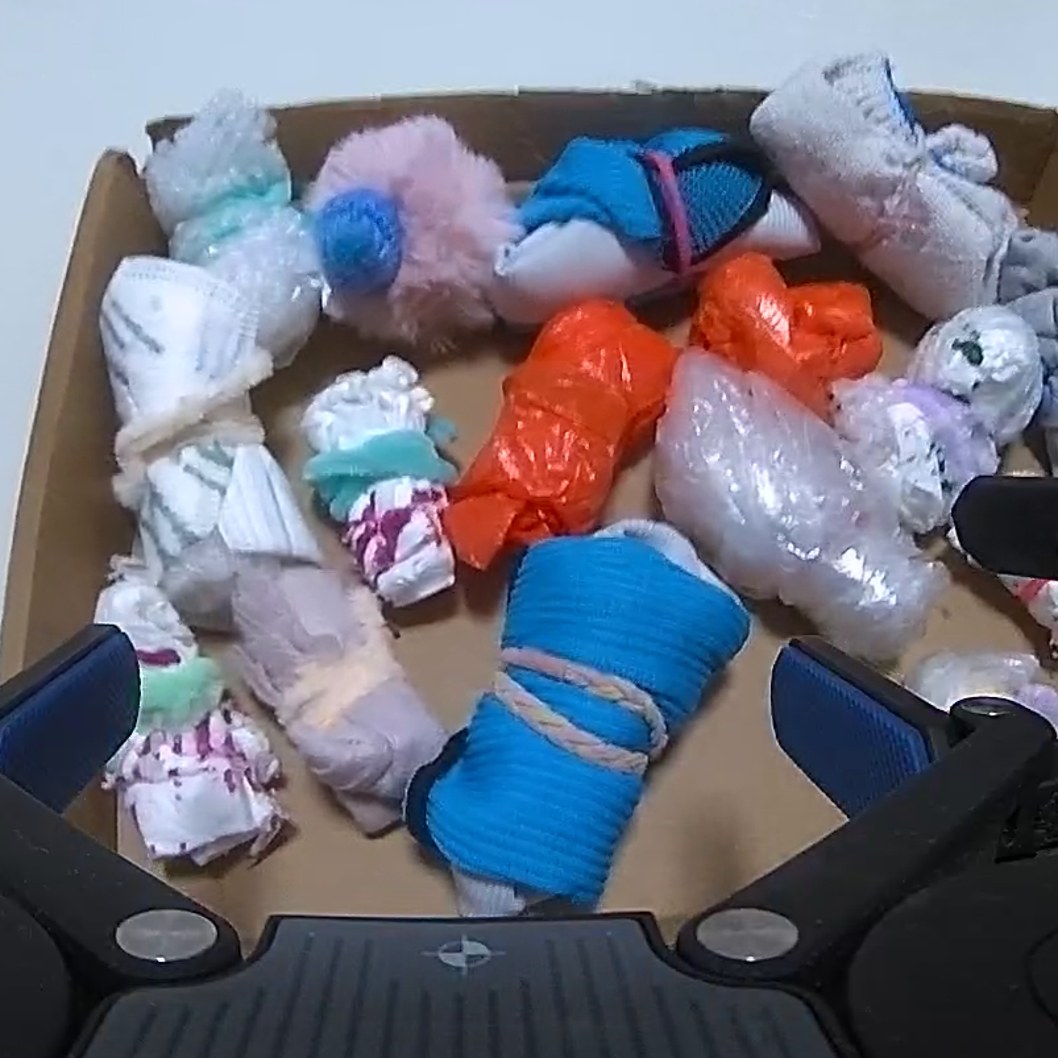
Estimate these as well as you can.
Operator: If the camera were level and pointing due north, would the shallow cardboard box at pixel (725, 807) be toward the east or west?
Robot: east
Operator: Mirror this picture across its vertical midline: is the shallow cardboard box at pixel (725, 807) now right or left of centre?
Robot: left
